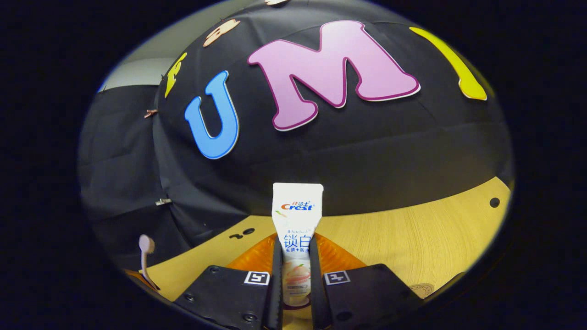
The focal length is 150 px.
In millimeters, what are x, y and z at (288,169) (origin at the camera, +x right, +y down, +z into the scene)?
(-15, 2, 412)

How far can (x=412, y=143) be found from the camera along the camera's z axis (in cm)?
24.5

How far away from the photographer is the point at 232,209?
0.618 m

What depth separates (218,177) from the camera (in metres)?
0.557

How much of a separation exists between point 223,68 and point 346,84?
0.422 m

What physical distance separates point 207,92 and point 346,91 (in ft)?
1.604

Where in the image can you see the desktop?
[412, 238]

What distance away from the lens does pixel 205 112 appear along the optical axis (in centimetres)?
45.8

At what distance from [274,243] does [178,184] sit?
0.924 m

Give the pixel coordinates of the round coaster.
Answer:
(420, 288)

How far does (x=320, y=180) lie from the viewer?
15.20 inches

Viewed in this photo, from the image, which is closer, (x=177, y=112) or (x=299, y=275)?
(x=299, y=275)

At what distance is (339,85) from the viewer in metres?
0.264

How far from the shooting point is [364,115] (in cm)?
27.2

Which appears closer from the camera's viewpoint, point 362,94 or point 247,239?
point 362,94

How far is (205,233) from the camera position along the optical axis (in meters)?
0.706

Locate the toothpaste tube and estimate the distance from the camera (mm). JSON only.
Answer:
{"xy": [297, 213], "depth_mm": 126}

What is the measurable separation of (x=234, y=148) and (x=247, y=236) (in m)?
0.345

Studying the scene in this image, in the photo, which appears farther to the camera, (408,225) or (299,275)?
(408,225)

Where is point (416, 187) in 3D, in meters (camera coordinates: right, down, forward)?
(0.309, 0.052, 0.273)
